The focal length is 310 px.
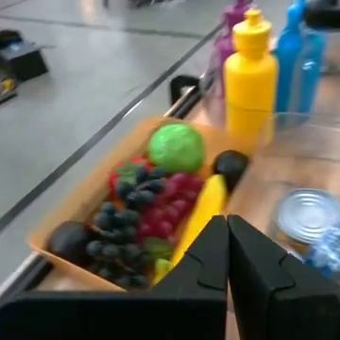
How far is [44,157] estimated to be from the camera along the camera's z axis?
80.67 inches

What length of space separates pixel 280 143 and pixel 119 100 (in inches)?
83.44

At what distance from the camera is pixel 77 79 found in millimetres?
2845

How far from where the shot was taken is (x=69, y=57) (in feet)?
10.724

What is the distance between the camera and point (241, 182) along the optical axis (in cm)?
35.1

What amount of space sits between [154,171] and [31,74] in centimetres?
307.4

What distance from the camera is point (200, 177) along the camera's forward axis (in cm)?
40.0

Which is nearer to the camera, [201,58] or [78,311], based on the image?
[78,311]

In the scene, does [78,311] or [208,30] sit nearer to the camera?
[78,311]

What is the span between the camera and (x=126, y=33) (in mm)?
3577

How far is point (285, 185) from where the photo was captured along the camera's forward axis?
41.9cm

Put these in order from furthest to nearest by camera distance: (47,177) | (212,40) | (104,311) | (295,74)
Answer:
1. (212,40)
2. (47,177)
3. (295,74)
4. (104,311)

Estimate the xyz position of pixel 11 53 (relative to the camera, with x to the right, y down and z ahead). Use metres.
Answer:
(-1.440, -1.069, 2.939)

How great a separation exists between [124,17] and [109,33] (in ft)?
1.829

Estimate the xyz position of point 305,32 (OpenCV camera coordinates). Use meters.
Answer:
(0.164, -0.166, 0.355)

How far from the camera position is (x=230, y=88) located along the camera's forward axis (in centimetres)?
42.2

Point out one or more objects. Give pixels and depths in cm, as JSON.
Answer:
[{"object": "green apple", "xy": [176, 148], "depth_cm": 40.8}, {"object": "banana", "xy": [201, 212], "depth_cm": 36.2}]

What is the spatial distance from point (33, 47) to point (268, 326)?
3.455 m
